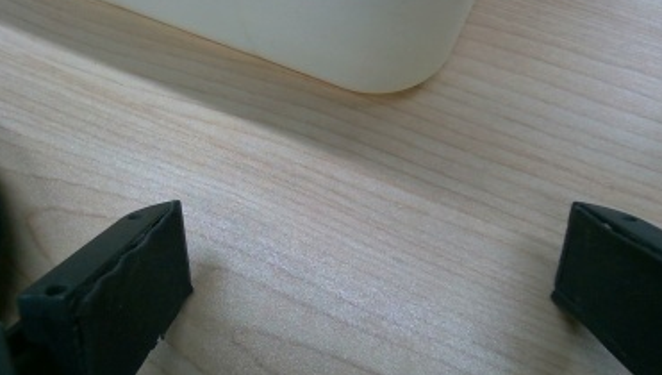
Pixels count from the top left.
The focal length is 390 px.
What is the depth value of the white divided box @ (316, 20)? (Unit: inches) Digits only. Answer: 3.9
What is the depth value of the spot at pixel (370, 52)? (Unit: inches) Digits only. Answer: 3.9
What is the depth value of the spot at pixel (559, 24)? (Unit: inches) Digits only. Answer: 5.4
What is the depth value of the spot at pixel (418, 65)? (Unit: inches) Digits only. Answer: 4.2
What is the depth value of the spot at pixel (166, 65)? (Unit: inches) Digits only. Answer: 5.2
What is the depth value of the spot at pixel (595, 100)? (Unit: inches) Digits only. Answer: 4.8
